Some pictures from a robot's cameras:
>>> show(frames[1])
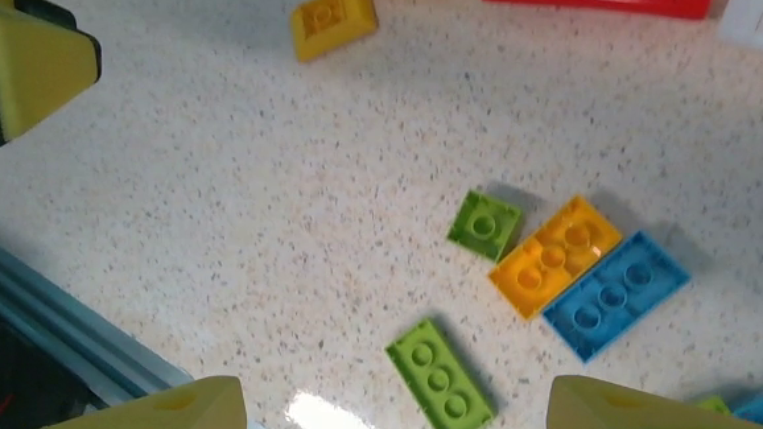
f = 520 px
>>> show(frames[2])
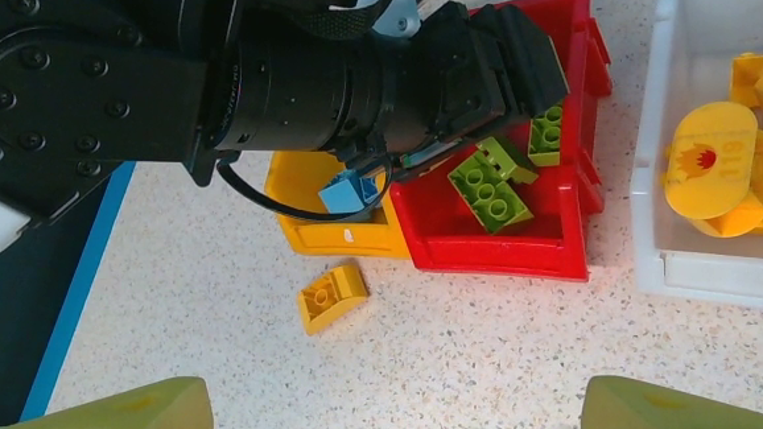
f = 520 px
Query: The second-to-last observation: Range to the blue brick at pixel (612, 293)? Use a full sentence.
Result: The distance between the lens and the blue brick at pixel (612, 293) is 24.8 centimetres.
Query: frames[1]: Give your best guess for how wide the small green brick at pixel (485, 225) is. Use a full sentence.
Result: The small green brick at pixel (485, 225) is approximately 3.4 centimetres in width.
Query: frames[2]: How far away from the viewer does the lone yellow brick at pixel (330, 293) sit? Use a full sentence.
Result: The lone yellow brick at pixel (330, 293) sits 42.6 centimetres from the camera.
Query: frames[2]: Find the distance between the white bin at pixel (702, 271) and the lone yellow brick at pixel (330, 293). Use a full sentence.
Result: The segment joining the white bin at pixel (702, 271) and the lone yellow brick at pixel (330, 293) has a length of 26.8 centimetres.
